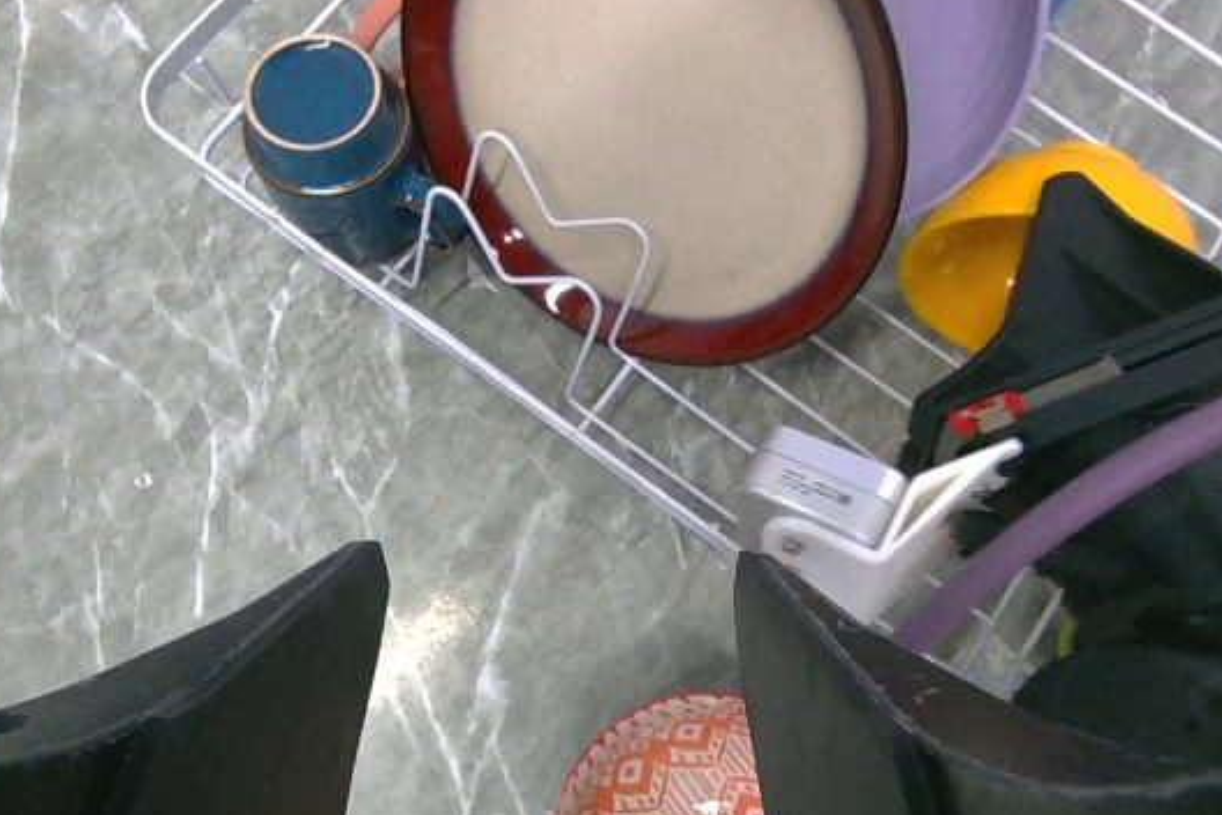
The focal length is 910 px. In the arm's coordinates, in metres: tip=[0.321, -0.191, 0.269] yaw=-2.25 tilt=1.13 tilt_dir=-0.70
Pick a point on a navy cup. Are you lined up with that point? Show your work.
Navy cup: at (332, 135)
Where the gripper would land if it went straight down: (555, 647)
Offset right in the picture ≈ -0.086 m
Offset up in the picture ≈ 0.173 m
Picture right, in the arm's axes = (cos(yaw), sin(yaw)) = (cos(-2.25), sin(-2.25)) = (-0.628, -0.778)
Picture up, in the arm's axes = (-sin(yaw), cos(yaw)) = (0.778, -0.628)
Move = offset right × picture right + offset up × picture up = -0.086 × (-0.628, -0.778) + 0.173 × (0.778, -0.628) = (0.189, -0.042) m
New position = tip + move = (0.321, -0.191) + (0.189, -0.042) = (0.510, -0.233) m
Distance to move = √(0.189² + (-0.042)²) = 0.194 m
Lined up (within 0.02 m)? 0.194 ≥ 0.02, so no
